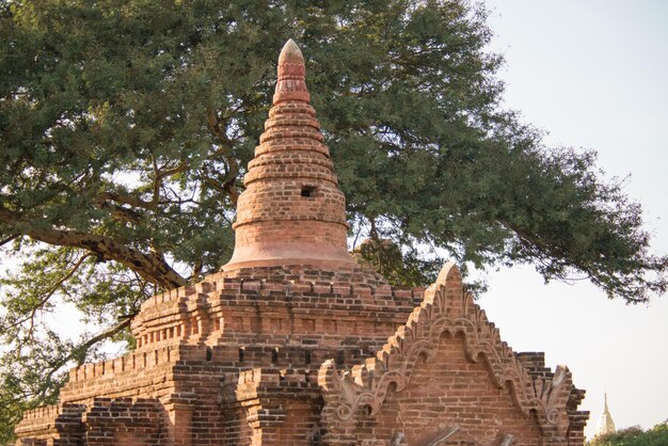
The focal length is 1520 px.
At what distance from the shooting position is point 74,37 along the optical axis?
30344mm

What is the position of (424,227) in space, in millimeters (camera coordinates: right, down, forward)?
(1872, 100, 31594)

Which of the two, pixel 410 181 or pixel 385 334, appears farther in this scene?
pixel 410 181

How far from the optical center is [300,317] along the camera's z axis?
70.5ft

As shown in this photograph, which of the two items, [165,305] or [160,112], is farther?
[160,112]

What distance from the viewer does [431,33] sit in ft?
113

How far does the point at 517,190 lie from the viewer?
3319cm

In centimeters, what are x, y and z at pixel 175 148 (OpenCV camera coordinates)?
(-314, -147, 3017)

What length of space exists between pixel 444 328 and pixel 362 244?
534 inches

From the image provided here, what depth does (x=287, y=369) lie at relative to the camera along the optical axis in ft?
65.5

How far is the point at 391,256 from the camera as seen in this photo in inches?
1325

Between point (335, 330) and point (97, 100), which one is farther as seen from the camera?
point (97, 100)

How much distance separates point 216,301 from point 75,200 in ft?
28.9

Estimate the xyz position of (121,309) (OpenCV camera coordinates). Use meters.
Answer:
(-4.94, 2.02, 35.31)

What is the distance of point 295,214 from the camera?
74.3 ft

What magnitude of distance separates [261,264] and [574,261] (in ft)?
45.6

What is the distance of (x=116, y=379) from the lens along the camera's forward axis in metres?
22.4

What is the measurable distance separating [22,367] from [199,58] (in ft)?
26.7

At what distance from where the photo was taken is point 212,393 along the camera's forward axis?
814 inches

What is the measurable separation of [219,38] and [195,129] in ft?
7.90

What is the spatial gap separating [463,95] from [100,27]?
8.44m
